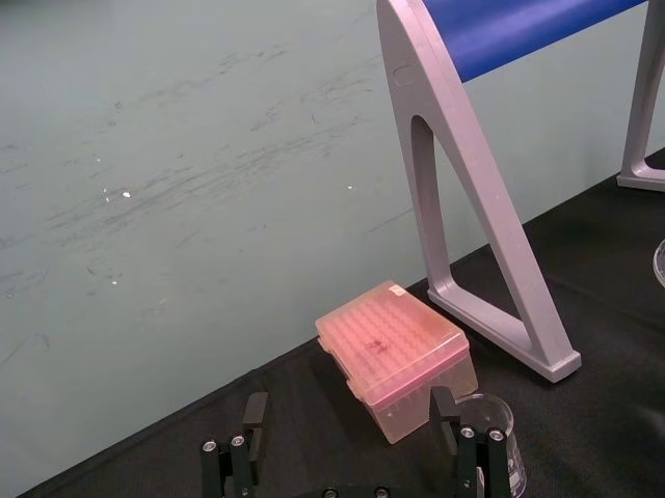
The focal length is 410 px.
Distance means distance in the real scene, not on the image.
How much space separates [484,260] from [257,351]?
1.550 ft

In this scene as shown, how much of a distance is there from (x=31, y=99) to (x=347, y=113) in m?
0.444

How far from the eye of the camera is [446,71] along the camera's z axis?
25.7 cm

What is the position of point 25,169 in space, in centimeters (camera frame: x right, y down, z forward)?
(-43.1, -11.1, 56.6)

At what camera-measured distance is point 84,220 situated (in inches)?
23.86

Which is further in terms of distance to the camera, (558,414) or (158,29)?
(158,29)

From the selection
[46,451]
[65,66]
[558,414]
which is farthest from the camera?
[46,451]

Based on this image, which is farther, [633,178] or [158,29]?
[158,29]

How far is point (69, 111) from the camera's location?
1.841 feet

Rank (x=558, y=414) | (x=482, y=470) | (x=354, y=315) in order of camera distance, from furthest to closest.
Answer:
(x=354, y=315) > (x=558, y=414) > (x=482, y=470)

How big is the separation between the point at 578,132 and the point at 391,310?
0.702 m

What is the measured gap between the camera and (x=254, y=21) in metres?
0.593

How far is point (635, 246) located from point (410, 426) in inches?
9.85

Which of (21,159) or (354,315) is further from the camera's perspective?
(21,159)

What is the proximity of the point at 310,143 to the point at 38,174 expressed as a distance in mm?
392

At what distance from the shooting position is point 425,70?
25.7cm

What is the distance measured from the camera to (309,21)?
615mm

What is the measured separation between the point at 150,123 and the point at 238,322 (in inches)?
13.85

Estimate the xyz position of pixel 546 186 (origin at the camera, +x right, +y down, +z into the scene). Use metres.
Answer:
(0.425, -0.128, 0.830)

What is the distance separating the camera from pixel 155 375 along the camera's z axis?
711 mm

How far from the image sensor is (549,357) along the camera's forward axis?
268mm

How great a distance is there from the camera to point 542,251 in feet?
1.318

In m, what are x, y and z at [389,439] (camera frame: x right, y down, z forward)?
(0.037, 0.134, 0.289)
